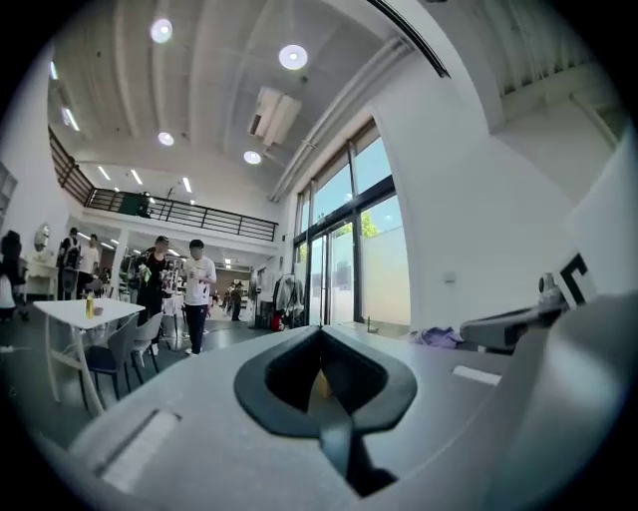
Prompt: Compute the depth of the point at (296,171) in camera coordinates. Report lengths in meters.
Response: 4.10

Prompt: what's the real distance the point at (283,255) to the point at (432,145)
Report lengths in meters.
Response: 4.03

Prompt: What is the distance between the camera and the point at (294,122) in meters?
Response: 2.97

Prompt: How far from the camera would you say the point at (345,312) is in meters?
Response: 2.38

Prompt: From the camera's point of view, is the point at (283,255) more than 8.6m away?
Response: No

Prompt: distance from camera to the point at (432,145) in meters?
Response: 1.13

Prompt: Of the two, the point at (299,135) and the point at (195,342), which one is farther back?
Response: point at (299,135)

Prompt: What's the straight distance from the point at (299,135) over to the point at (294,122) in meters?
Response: 0.38

